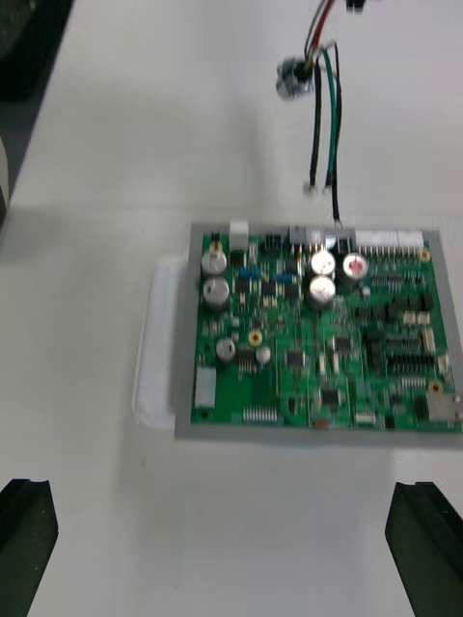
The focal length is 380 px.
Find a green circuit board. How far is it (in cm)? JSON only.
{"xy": [385, 348], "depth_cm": 25.6}
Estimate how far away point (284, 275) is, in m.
0.28
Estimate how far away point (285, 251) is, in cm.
28.0
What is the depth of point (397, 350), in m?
0.26
